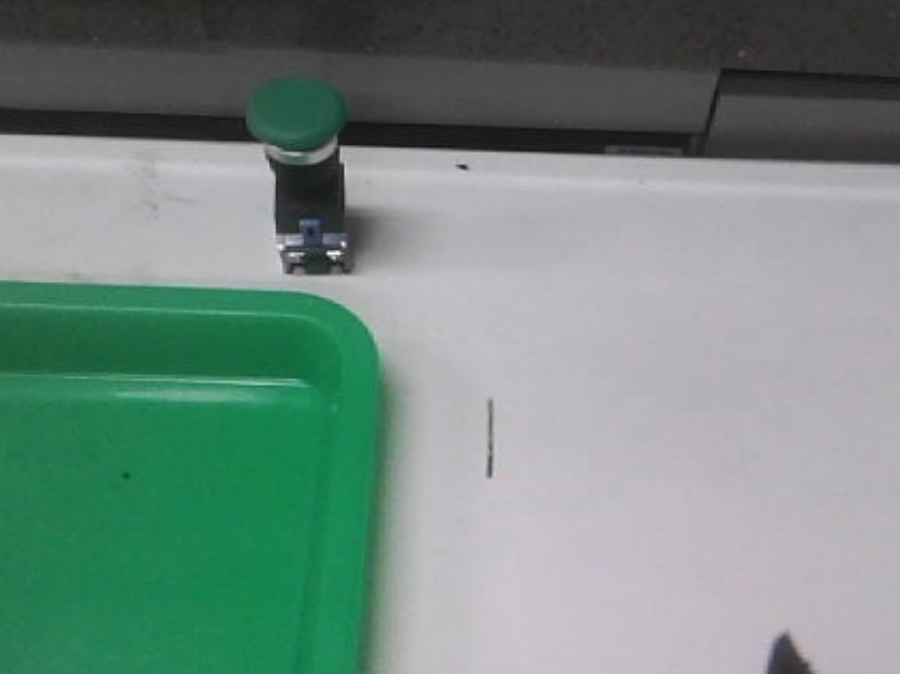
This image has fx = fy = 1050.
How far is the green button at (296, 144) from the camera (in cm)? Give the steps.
Physical size ≈ 7.7 cm
Edges: (295, 77), (300, 268)
Apparent size = √((300 − 295)² + (268 − 77)²) = 191 px
Depth = focal length × physical size ÷ apparent size = 1050 × 7.7 ÷ 191 = 42.3 cm
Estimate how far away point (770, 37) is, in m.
0.45
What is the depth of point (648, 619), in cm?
38.0
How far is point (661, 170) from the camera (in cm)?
50.8
